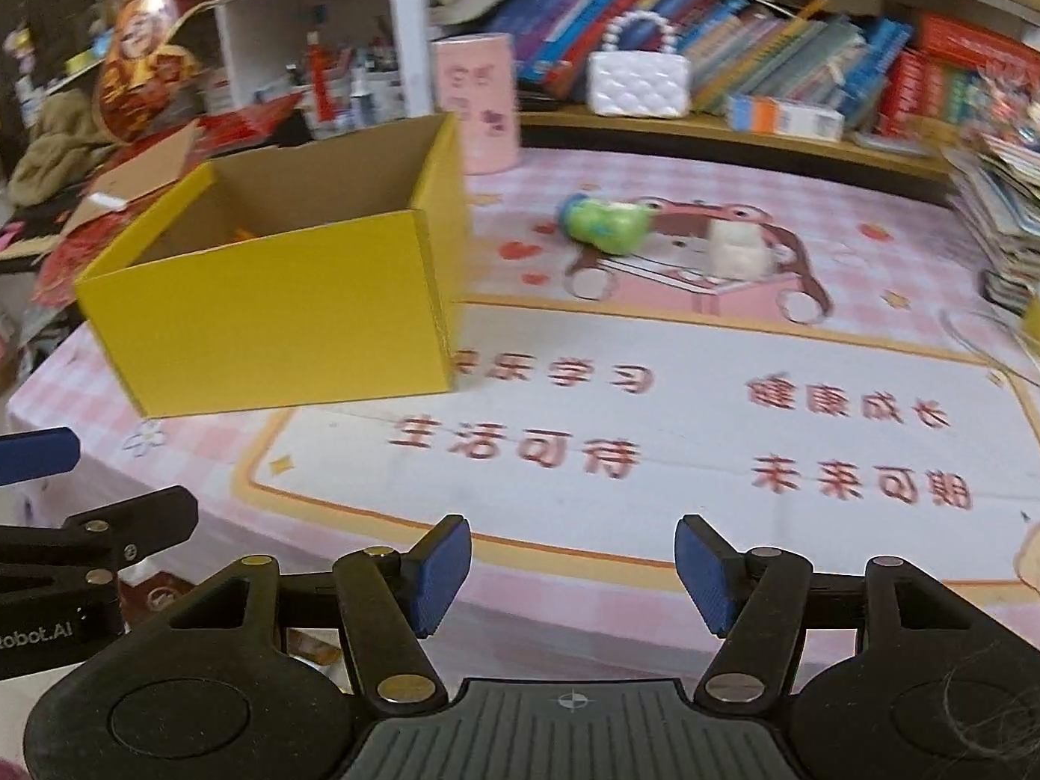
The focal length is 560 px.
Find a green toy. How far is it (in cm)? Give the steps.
Location: (605, 226)
Opposite edges: (558, 216), (648, 234)
Size in the image = sqrt((648 - 558)^2 + (234 - 216)^2) = 92 px
Real size: about 7.5 cm
Depth = focal length * real size / size in the image = 560 * 7.5 / 92 = 45.7 cm
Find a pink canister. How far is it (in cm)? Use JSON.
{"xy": [478, 99], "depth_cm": 53.8}
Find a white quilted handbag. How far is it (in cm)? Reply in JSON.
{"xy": [638, 80], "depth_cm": 60.3}
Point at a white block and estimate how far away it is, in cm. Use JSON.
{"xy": [736, 252], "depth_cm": 39.9}
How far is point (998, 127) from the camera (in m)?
0.498
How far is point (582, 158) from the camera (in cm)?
62.9
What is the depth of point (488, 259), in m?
0.445
